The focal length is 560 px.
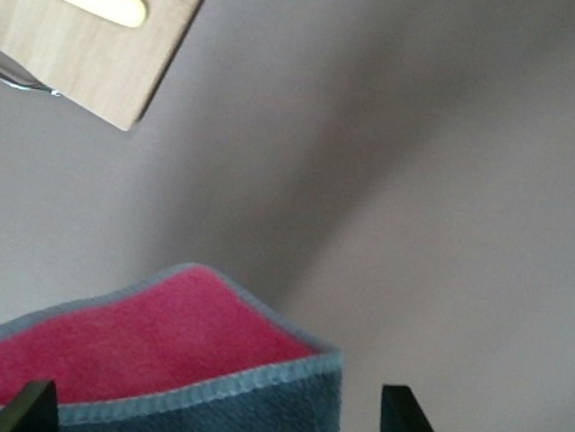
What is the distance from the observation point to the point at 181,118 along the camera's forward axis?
0.433m

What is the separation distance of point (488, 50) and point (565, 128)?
83 millimetres

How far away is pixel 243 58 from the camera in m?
0.406

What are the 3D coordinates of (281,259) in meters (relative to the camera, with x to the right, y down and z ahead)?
(-0.006, 0.037, 0.483)

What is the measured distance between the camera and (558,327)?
0.490 meters

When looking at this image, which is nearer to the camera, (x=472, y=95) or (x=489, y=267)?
(x=472, y=95)

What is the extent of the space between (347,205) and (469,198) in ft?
0.312

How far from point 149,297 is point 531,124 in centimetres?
31.6

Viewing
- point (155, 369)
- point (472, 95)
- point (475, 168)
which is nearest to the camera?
point (155, 369)

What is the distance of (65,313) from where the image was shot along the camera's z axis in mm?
205

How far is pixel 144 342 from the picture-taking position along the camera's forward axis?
196mm

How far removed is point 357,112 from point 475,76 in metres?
0.086

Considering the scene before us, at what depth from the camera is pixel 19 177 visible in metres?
0.470

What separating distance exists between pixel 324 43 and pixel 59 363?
293 mm

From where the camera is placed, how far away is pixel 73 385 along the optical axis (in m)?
0.176

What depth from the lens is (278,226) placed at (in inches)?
18.44

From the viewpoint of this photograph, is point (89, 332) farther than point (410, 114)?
No

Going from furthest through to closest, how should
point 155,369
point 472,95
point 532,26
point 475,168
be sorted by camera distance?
1. point 475,168
2. point 472,95
3. point 532,26
4. point 155,369

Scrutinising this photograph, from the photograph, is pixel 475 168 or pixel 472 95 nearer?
pixel 472 95

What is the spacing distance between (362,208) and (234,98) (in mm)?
136

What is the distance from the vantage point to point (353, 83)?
1.338 feet

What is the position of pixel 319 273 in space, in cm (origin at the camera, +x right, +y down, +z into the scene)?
(2.7, 4.9, 48.6)

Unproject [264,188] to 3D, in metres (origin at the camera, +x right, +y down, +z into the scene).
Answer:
(-0.019, -0.023, 0.454)
